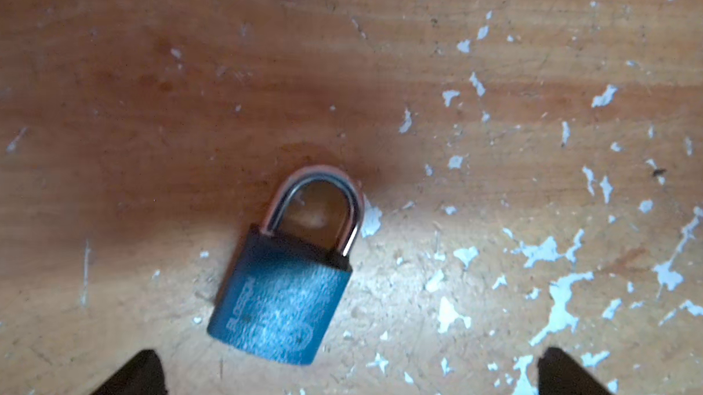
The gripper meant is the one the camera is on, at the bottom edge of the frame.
Follow the gripper's pointing line: does it get within 40 mm of the blue padlock at pixel (282, 293)? yes
